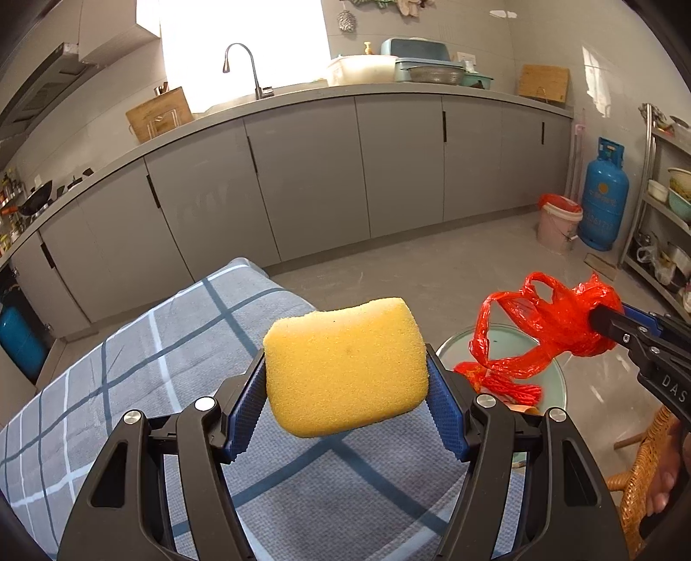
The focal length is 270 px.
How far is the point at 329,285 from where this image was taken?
3.734 ft

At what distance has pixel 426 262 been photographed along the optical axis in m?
1.174

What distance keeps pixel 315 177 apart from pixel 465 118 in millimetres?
762

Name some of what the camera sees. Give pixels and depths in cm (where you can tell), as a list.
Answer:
- red liner (556, 200): 103.2 cm
- bin (556, 379): 27.5 cm
- yellow sponge (345, 366): 10.1 cm
- wicker chair (643, 474)
- blue gas cylinder (605, 199)
- bag (539, 332): 12.0 cm

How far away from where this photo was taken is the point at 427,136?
3.277 feet

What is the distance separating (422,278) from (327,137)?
27.16 inches

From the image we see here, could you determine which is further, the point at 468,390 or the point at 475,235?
the point at 475,235

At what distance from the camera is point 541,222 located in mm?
1113

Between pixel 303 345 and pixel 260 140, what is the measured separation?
3.197ft

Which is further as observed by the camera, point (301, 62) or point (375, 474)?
point (301, 62)

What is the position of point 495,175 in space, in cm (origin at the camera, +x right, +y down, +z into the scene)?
(83.5, -58.5, 119.6)

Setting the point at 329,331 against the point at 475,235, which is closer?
the point at 329,331

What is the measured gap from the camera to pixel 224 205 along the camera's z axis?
3.140 feet

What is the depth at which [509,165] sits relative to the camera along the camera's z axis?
117.5 cm

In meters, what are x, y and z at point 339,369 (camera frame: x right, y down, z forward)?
(-0.001, 0.034, 0.101)

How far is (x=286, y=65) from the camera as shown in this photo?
108.7cm

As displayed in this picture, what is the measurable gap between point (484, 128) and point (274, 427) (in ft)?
4.687

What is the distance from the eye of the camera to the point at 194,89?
1004 mm
